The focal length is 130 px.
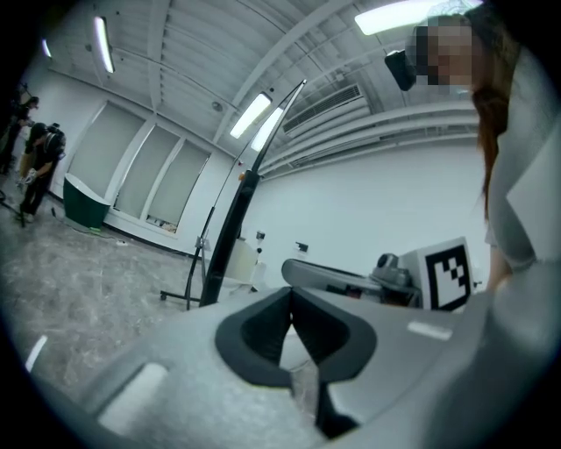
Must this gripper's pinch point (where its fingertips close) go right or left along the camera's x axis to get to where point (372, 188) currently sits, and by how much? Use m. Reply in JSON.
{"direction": "right", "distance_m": 1.016}

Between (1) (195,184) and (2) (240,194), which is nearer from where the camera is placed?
(2) (240,194)

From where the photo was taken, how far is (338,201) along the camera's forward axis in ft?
5.421

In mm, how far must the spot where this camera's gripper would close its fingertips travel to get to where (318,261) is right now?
1521

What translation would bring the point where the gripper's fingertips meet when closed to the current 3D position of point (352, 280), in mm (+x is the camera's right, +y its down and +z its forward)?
(48, -5, -12)

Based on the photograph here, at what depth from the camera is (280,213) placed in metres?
2.403

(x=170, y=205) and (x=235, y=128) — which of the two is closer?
(x=235, y=128)

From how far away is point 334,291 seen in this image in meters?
0.097

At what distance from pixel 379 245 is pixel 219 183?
10.748ft

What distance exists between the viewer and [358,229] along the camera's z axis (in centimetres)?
133.2

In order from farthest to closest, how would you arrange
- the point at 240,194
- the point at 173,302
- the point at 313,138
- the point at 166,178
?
the point at 166,178
the point at 313,138
the point at 173,302
the point at 240,194

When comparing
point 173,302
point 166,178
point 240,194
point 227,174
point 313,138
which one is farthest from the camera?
point 227,174

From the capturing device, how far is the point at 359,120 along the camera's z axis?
3.867 feet

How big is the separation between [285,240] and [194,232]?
82.51 inches

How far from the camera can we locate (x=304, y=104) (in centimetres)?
143.6

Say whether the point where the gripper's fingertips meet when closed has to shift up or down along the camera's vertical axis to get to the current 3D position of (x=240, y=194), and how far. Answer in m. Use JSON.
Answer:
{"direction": "up", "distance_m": 0.118}

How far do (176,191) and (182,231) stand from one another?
2.948 feet

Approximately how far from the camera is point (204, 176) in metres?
2.689

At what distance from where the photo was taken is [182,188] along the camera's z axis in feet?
8.102

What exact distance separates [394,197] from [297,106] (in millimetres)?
1708

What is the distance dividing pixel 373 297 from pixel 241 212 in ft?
0.914

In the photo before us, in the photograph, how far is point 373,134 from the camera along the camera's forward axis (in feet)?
3.980

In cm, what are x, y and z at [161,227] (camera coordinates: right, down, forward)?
(-262.5, 11.4, 221.3)

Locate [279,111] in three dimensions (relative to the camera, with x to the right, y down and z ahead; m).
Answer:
(-0.092, -1.642, 1.632)

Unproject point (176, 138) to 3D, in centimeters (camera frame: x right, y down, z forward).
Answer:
(-249.3, -191.3, 222.9)

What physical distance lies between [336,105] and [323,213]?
4.428ft

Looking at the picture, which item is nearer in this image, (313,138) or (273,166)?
(313,138)
